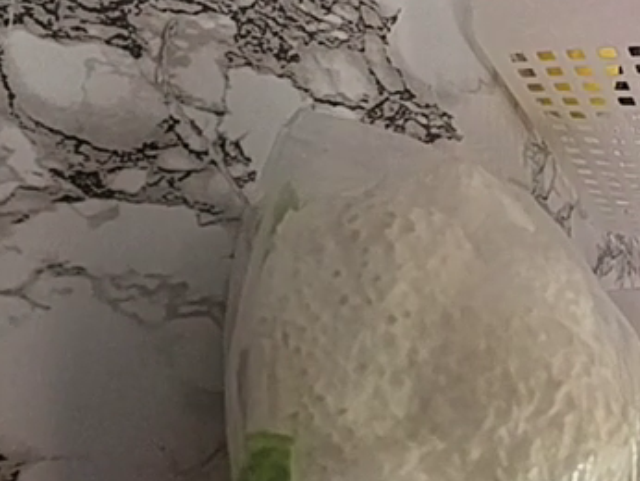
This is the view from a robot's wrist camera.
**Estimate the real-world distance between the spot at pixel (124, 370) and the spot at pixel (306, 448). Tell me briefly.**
Close to 5.4 cm.

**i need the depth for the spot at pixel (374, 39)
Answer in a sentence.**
The spot at pixel (374, 39) sits about 20.8 cm away.

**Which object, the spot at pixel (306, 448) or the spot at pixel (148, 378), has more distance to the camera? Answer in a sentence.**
The spot at pixel (148, 378) is further.

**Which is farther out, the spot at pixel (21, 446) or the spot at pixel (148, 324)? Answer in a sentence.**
The spot at pixel (148, 324) is more distant.

